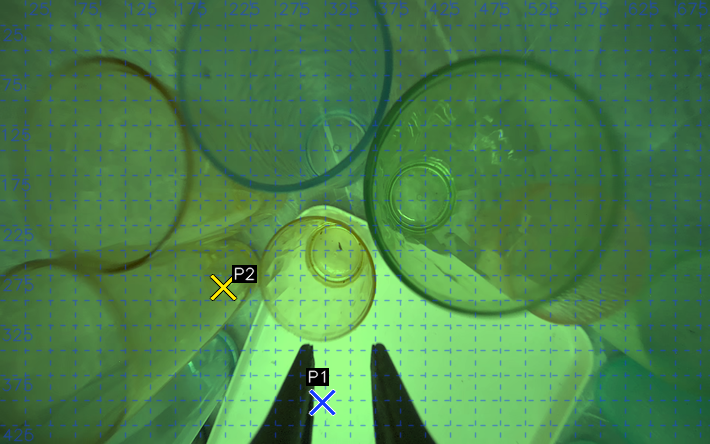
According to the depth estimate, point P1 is 240 mm from the camera.
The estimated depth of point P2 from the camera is 183 mm.
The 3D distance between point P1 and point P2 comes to 148 mm.
